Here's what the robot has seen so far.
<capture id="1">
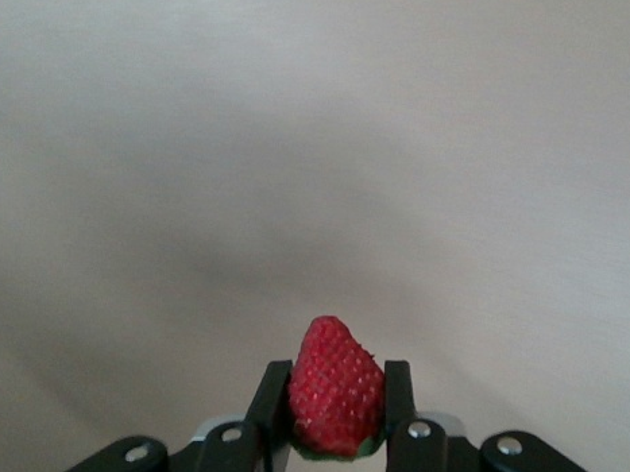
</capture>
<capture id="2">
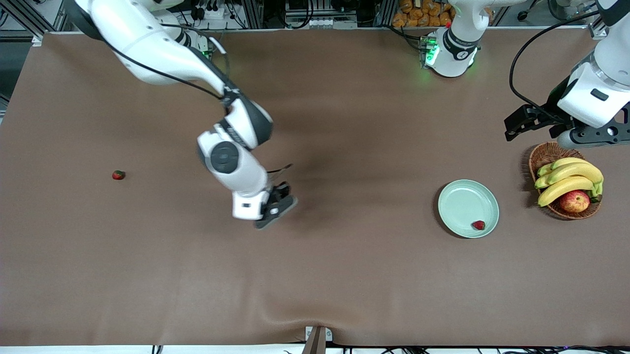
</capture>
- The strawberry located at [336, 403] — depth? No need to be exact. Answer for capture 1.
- I'd estimate 13 centimetres.
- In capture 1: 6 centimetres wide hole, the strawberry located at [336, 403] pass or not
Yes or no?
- yes
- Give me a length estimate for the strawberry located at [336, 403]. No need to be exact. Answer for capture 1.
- 4 centimetres, roughly.
